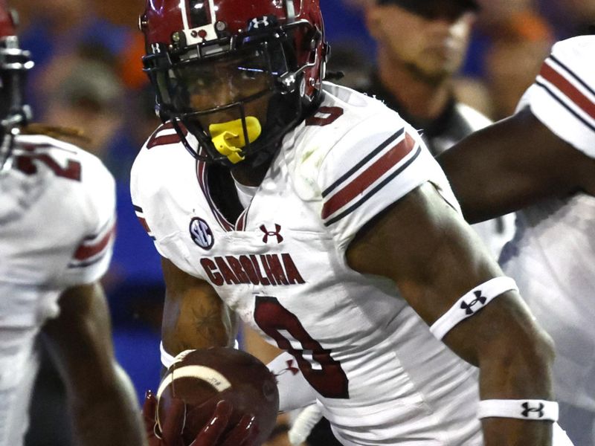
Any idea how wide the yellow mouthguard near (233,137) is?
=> 0.07 m
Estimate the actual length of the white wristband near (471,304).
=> 0.14 m
